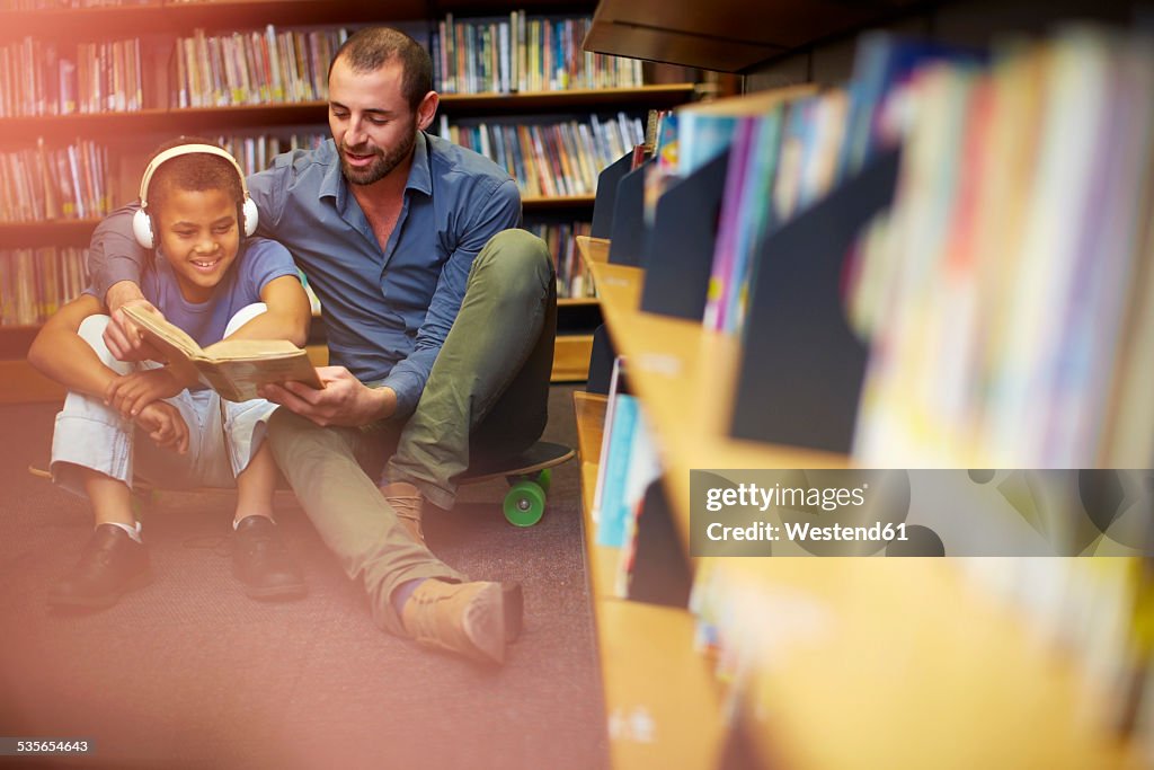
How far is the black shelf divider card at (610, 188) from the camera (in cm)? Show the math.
Opposite edges: (627, 152), (599, 238)
True size ~ 17.7 cm
Size in the image = sqrt((627 - 599)**2 + (238 - 152)**2) = 90 px
Focal length ~ 890 px
Depth = focal length * true size / size in the image = 890 * 17.7 / 90 = 175.0 cm
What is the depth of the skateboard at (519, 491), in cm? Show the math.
Opposite edges: (570, 447), (506, 521)
True size ~ 19.4 cm
Size in the image = sqrt((570 - 506)**2 + (521 - 447)**2) = 98 px
Depth = focal length * true size / size in the image = 890 * 19.4 / 98 = 176.2 cm
